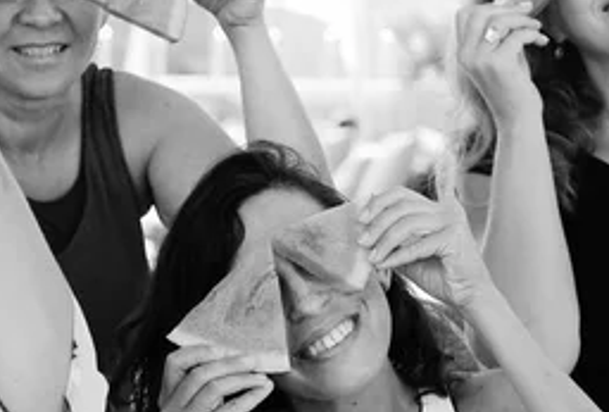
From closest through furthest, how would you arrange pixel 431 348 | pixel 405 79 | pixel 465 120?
pixel 431 348
pixel 465 120
pixel 405 79

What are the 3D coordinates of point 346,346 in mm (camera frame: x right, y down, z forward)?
(58, 195, 2539)

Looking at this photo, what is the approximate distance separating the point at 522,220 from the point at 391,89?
1263 centimetres

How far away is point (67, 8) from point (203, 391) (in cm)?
85

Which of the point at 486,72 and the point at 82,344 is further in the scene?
the point at 486,72

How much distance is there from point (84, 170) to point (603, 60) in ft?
3.05

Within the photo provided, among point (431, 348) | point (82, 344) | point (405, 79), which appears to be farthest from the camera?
point (405, 79)

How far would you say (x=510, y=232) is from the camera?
10.1 feet

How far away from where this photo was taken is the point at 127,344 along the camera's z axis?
2.71 meters

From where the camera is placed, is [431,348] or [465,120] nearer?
[431,348]

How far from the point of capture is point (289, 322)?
2514mm

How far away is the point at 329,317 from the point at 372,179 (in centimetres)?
700

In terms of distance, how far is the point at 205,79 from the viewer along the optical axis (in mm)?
14758

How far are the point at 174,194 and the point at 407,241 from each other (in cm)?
79

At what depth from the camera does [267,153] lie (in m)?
2.72

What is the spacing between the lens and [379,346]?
2.57 metres

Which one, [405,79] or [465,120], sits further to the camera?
[405,79]

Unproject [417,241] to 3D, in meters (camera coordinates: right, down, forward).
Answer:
(0.15, 0.05, 2.44)

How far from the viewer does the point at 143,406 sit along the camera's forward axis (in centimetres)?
265

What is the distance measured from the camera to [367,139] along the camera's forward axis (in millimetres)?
14756

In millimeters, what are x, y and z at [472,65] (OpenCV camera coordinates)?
(276, -231, 3048)

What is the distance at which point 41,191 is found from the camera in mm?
3084

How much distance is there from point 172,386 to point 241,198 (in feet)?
1.11
